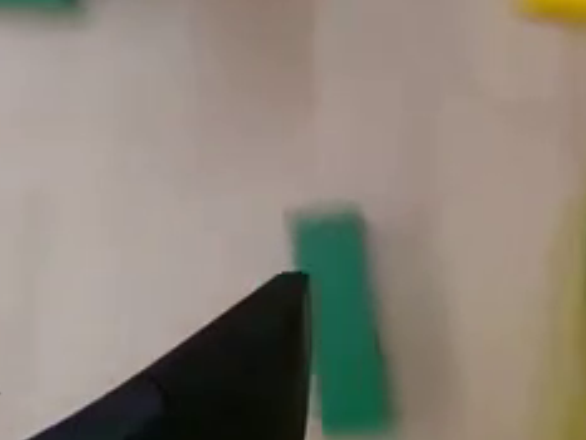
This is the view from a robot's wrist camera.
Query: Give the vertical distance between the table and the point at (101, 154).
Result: 0.0 cm
